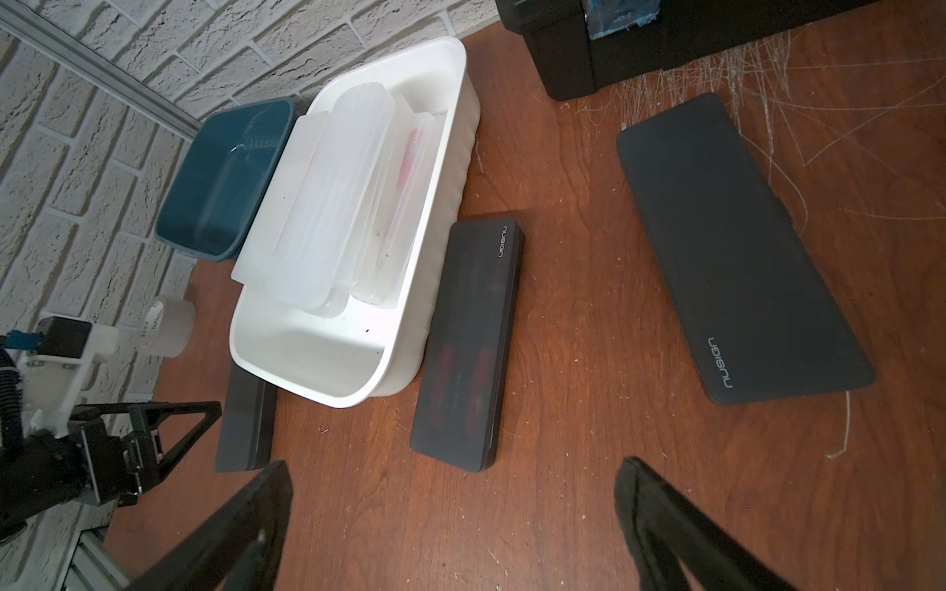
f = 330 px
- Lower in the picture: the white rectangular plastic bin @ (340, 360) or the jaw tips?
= the jaw tips
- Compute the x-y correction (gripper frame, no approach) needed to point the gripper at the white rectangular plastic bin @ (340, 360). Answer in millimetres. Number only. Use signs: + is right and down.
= -131, 140
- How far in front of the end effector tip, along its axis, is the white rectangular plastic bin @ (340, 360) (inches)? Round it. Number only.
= 9
